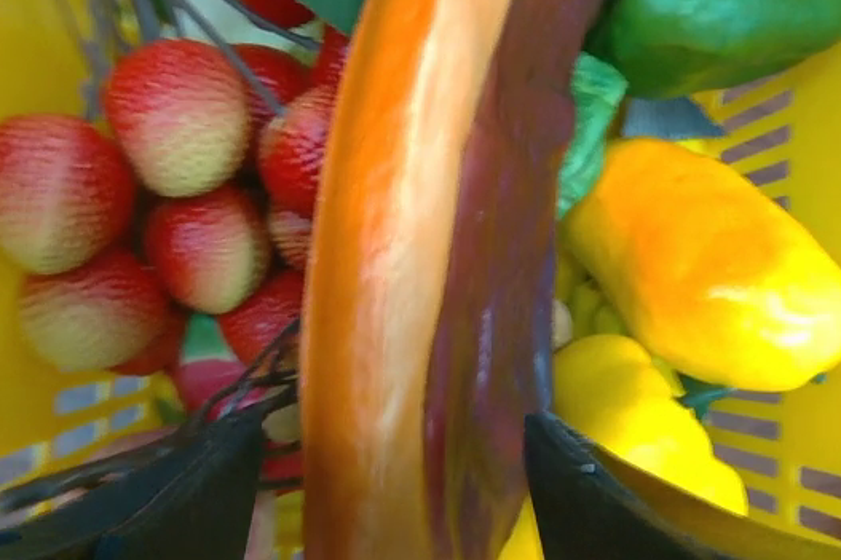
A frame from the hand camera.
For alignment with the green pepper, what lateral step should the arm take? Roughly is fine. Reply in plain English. The TCP must translate sideways to align with the green pepper, by 4 inches right.
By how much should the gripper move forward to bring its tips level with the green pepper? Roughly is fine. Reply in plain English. In the gripper's forward direction, the gap from the tips to the green pepper measures 5 inches.
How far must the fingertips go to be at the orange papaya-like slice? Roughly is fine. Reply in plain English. Measured from the fingertips, the orange papaya-like slice is 2 inches away.
